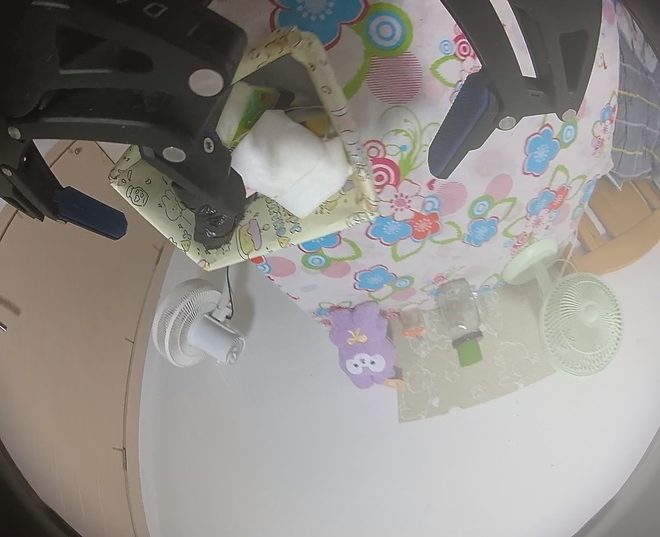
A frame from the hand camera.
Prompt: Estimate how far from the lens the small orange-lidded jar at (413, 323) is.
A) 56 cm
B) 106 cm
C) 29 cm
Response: A

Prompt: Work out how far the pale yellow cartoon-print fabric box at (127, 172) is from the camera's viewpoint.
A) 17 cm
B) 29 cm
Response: A

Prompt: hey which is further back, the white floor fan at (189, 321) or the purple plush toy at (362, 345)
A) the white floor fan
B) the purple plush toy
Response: A

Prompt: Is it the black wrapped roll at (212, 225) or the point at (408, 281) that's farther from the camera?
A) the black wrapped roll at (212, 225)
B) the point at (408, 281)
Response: B

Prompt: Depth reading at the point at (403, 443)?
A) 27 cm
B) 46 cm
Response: B

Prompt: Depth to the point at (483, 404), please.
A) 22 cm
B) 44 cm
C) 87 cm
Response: B

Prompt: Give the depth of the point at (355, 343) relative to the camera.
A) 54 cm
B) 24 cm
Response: A

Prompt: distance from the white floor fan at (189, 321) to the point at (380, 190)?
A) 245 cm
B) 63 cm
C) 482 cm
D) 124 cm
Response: B

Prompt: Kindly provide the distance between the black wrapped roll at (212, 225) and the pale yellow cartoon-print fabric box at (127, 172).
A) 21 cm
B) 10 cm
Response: B

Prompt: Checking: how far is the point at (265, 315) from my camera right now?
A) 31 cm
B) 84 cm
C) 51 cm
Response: B

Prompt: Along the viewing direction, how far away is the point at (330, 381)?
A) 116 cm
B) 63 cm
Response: B

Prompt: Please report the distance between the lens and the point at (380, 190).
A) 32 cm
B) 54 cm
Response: A

